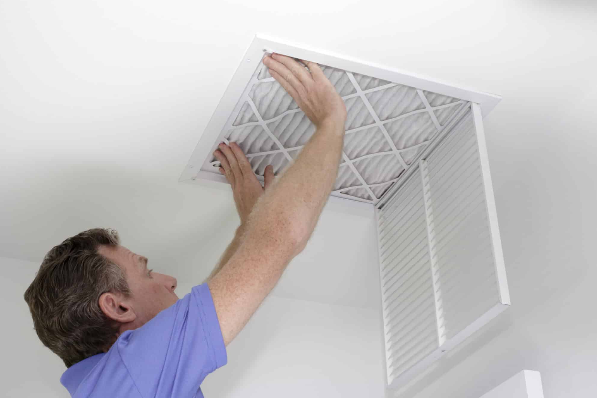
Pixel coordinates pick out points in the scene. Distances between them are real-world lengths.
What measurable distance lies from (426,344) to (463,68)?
0.76m

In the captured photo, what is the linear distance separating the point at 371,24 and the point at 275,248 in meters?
0.61

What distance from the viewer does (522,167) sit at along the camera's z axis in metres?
1.99

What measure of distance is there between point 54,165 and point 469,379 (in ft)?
4.91

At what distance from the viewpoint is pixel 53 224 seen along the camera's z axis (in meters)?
2.12

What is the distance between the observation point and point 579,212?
70.1 inches

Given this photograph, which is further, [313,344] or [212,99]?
[313,344]

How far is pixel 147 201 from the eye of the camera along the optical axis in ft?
6.77

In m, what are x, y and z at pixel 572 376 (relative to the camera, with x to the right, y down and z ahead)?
(0.73, 0.47, 1.69)

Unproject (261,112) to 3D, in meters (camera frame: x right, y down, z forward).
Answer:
(-0.10, -0.24, 1.75)

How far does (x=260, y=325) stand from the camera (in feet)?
8.12

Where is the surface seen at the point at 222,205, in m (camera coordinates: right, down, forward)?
(-0.25, 0.02, 2.08)

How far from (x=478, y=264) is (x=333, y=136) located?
19.7 inches

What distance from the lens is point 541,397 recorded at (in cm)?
169

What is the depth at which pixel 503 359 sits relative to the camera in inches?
78.1

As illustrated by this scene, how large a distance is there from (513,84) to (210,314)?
1.05 m

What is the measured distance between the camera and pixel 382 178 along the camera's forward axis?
204 centimetres

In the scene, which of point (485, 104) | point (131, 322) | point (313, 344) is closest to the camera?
point (131, 322)

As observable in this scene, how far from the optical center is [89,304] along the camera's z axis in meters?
1.43

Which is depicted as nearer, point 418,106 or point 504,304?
point 504,304

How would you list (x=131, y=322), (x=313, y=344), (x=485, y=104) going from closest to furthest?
1. (x=131, y=322)
2. (x=485, y=104)
3. (x=313, y=344)

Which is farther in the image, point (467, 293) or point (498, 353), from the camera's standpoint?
point (498, 353)

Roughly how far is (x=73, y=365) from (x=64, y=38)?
2.52 feet
